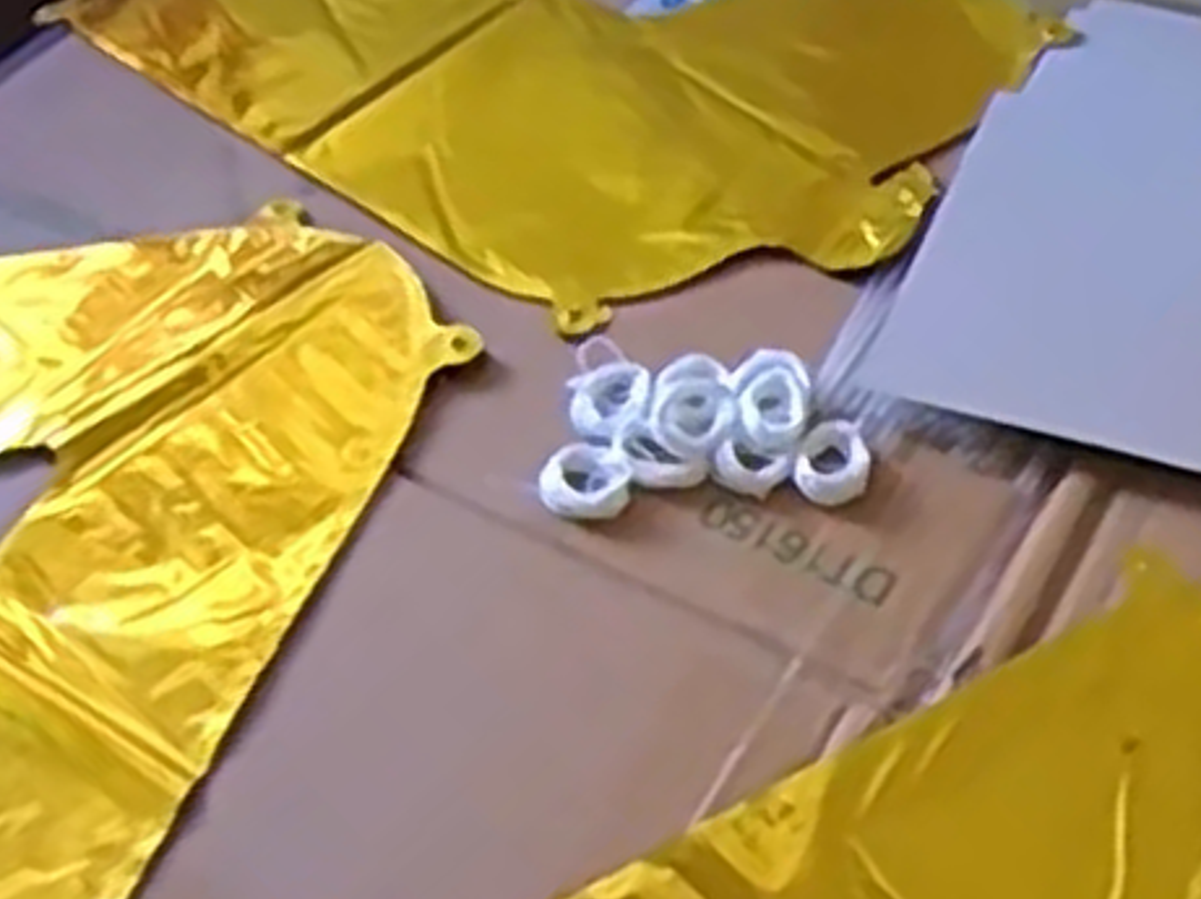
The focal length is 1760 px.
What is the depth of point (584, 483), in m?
0.536
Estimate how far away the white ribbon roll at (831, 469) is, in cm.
54.0
